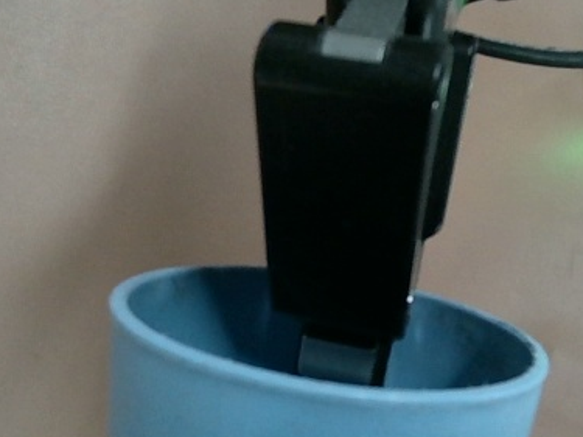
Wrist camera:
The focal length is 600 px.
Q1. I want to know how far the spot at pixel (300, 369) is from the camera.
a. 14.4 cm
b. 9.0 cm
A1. a. 14.4 cm

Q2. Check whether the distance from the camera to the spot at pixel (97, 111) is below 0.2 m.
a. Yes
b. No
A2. b. No

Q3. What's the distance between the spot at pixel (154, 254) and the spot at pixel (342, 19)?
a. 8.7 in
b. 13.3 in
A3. b. 13.3 in

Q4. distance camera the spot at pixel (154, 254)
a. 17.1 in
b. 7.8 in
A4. a. 17.1 in

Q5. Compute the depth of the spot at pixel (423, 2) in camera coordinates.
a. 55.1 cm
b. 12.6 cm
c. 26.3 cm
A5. b. 12.6 cm

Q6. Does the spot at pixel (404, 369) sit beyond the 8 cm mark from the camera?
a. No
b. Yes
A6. b. Yes

